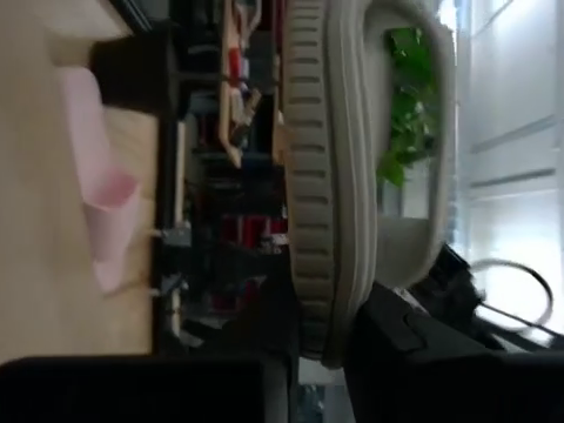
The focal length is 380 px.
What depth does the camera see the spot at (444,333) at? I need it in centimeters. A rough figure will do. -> About 6 centimeters.
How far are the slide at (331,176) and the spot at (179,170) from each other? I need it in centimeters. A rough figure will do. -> About 81 centimeters.
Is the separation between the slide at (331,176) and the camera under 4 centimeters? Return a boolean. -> False
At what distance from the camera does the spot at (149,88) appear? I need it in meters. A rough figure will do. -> About 0.46 meters.
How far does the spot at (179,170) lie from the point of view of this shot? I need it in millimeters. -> About 847 millimeters.
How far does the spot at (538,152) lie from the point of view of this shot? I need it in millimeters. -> About 3724 millimeters.
